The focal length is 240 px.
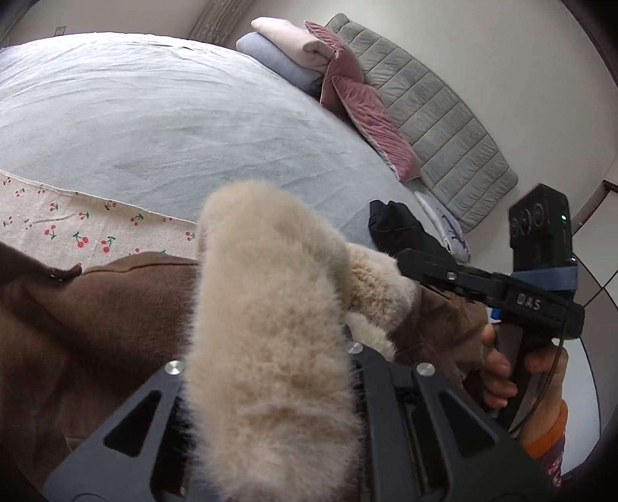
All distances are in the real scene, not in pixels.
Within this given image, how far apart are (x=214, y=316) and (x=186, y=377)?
2.4cm

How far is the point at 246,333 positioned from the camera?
69mm

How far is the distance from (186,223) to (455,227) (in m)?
1.158

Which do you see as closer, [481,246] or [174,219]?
[174,219]

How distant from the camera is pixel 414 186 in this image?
1.122 meters

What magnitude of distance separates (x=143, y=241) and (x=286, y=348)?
178mm

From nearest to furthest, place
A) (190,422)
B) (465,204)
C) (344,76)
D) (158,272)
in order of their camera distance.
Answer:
(190,422), (158,272), (344,76), (465,204)

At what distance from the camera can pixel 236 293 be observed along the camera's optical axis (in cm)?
7.9

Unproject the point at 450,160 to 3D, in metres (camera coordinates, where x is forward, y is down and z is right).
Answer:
(1.200, -0.542, 0.872)

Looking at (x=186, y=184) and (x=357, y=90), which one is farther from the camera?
(x=357, y=90)

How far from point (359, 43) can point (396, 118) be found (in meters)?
0.582

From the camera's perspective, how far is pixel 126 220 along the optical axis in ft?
0.553

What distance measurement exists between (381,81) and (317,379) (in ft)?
5.204

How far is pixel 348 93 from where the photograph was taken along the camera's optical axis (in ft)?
3.238

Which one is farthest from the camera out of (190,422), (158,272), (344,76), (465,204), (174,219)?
(465,204)

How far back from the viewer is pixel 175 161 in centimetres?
24.9

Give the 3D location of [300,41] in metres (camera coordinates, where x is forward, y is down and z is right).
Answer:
(0.778, -0.958, -0.025)

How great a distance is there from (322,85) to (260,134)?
842mm

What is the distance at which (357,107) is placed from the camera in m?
1.005

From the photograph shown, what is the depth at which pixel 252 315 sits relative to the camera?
73 millimetres

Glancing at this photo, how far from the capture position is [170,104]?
12.09 inches

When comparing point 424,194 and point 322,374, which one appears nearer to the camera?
point 322,374

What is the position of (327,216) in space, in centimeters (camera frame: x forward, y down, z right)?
(39.8, -5.8, 3.1)
